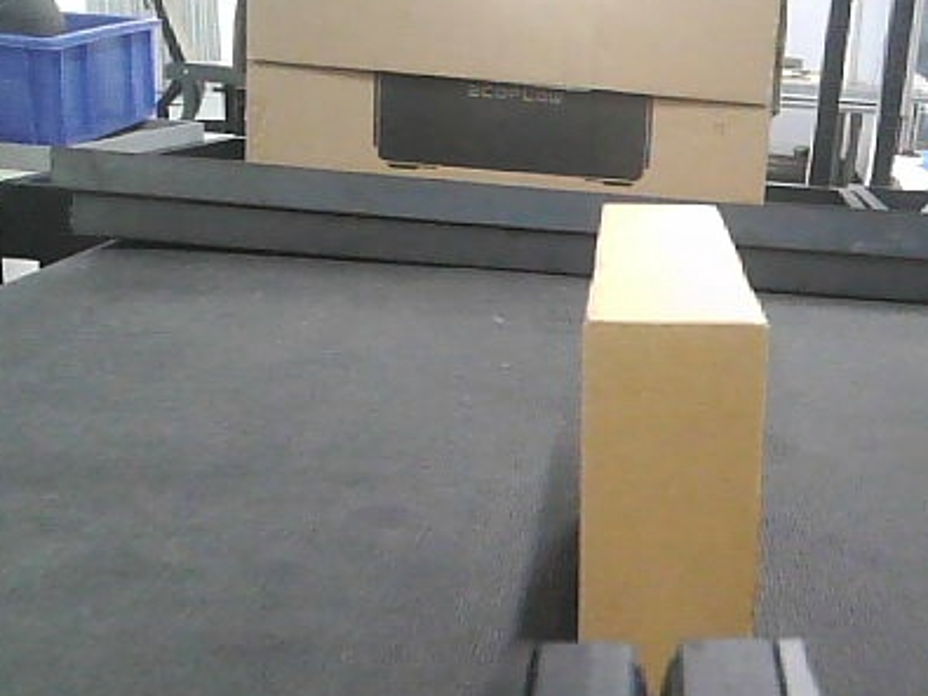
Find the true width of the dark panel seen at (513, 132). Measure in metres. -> About 0.072 metres
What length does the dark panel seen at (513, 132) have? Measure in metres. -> About 0.239 metres
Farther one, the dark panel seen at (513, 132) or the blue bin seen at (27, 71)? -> The blue bin
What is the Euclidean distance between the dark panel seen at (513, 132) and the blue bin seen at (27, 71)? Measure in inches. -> About 37.6 inches
